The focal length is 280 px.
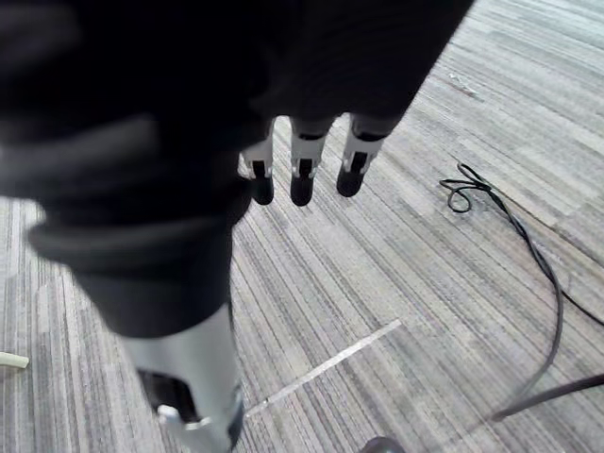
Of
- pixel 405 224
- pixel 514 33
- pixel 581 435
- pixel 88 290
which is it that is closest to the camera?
pixel 88 290

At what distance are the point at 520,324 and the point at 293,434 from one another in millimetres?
355

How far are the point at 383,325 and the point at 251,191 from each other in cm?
41.1

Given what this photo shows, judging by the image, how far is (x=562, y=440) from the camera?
33.0 cm

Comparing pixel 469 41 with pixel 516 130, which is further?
pixel 469 41

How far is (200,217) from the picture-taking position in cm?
8.0

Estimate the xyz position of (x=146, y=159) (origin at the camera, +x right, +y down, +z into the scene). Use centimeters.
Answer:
(-3.6, -2.0, 7.0)

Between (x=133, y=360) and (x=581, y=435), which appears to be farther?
(x=581, y=435)

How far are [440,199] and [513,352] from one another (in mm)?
278

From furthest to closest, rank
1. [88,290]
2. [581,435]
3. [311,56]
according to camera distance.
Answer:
1. [581,435]
2. [88,290]
3. [311,56]

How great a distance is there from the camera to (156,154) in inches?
2.76

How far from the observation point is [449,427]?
1.181ft

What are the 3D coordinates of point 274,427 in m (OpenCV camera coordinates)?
(-0.026, 0.262, 0.395)

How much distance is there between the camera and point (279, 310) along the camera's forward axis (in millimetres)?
486

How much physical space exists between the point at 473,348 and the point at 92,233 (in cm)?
47.4

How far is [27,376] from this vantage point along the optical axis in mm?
503

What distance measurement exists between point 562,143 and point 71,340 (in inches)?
39.97

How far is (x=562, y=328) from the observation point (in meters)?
0.392

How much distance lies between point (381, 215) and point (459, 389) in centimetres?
30.3

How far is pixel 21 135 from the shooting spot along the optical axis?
0.203 ft

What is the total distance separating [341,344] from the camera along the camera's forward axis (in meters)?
0.437

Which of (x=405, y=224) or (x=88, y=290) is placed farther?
(x=405, y=224)

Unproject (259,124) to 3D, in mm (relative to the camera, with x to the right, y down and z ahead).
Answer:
(-8, -25, 63)
